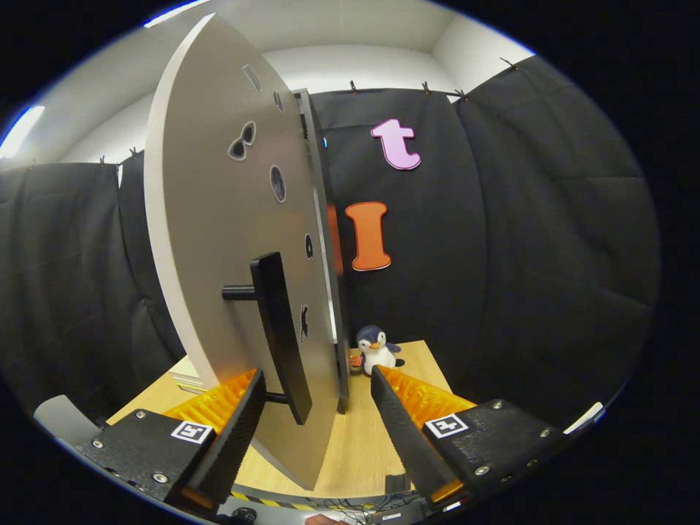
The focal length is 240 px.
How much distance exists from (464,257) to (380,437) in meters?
0.821

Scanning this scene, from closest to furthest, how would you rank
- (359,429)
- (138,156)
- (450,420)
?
1. (450,420)
2. (359,429)
3. (138,156)

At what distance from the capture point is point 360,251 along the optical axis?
95.4 centimetres

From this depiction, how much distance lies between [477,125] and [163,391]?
5.964 feet

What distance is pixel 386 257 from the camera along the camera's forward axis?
95.8cm

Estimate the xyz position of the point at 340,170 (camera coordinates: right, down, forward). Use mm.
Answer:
(-27, -419, 885)

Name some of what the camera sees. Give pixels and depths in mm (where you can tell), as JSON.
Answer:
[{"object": "small toy penguin", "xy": [377, 349], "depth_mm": 699}, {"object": "wooden table", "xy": [358, 445], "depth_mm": 404}, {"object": "cabinet door", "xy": [217, 240]}]

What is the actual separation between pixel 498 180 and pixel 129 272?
1.818 m

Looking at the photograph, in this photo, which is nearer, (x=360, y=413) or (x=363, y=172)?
(x=360, y=413)

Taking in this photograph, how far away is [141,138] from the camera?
0.802 metres

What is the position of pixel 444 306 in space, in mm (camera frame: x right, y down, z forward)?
(422, 214, 981)

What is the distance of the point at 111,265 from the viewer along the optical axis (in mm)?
730

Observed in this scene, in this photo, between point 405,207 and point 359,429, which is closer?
point 359,429

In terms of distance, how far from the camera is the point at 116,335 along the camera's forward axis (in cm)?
67.5

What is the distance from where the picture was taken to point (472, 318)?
38.25 inches

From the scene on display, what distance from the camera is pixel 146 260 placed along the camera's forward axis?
86.5 centimetres

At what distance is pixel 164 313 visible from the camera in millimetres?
904

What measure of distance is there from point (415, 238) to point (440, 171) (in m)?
0.342
